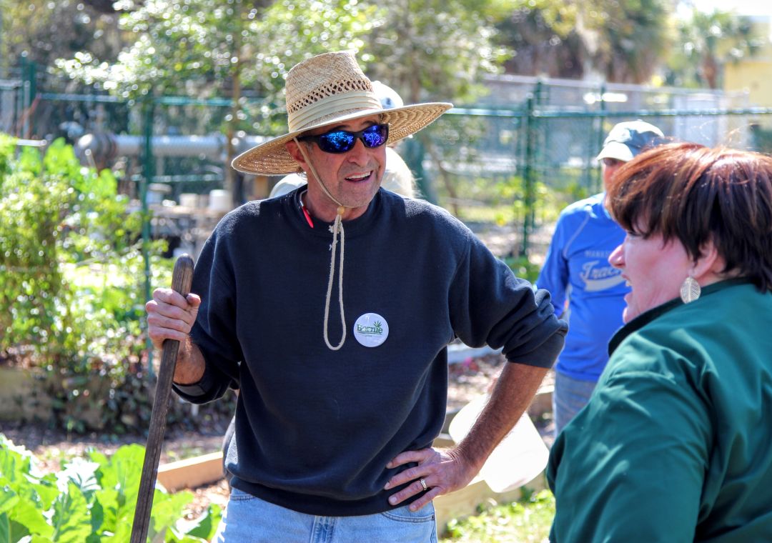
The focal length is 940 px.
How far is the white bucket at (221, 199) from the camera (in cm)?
897.7
